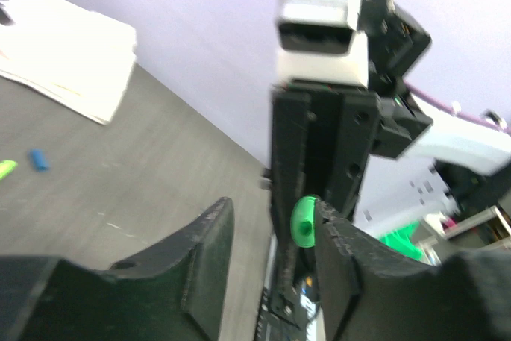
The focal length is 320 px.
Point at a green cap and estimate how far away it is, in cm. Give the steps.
Pixel: (302, 219)
Opposite edges: (302, 247), (304, 197)
Apparent span = √((304 - 302)² + (247 - 197)²) = 50 px
Physical span ≈ 2.8 cm
Distance from the camera = focal length × physical span / apparent span = 320 × 2.8 / 50 = 17.9 cm
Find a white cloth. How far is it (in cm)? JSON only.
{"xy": [60, 51], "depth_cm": 53.8}
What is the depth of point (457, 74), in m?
0.690
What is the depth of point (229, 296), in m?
0.516
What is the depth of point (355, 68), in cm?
19.8
